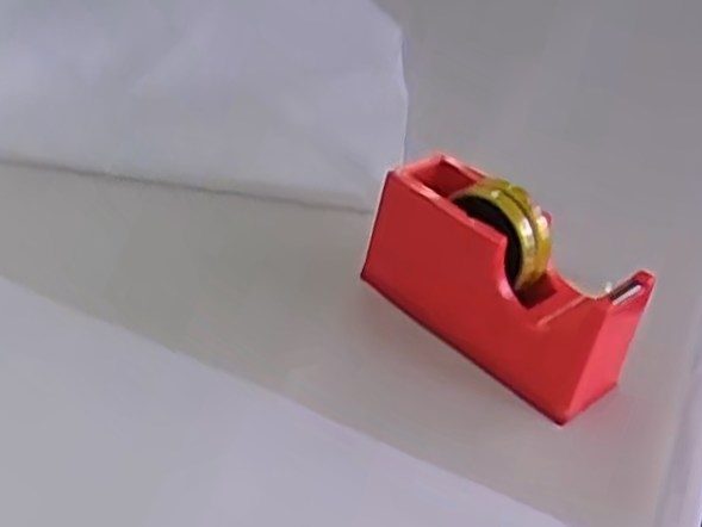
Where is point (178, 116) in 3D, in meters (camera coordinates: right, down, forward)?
(-0.193, -0.165, 1.054)

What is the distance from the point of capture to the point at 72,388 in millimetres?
570

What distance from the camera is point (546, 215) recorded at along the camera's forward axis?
28.22 inches

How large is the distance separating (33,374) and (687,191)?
46.0 cm

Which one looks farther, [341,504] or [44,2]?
[44,2]

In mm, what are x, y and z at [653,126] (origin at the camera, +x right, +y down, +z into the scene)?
(178, -80, 558)

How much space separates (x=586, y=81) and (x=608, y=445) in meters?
0.282

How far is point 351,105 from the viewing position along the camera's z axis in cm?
88.9

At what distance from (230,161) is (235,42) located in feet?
0.498

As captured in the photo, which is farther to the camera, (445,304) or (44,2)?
(44,2)

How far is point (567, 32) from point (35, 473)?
394mm

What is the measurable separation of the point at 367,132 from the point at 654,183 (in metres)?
0.326

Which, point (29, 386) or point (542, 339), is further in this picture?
point (542, 339)

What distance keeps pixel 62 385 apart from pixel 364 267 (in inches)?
11.18

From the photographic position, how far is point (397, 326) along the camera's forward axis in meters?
0.752

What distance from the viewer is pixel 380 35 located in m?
0.815

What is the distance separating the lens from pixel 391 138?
889 millimetres

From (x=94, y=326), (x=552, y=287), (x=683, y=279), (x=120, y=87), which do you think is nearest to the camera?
(x=94, y=326)

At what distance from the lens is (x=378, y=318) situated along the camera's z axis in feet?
2.485

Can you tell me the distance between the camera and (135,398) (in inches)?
22.43

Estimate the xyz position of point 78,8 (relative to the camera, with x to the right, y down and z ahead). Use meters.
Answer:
(-0.298, -0.277, 1.025)

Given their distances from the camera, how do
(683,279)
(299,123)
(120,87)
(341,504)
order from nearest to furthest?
(341,504) < (683,279) < (299,123) < (120,87)

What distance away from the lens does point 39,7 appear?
1.039 m
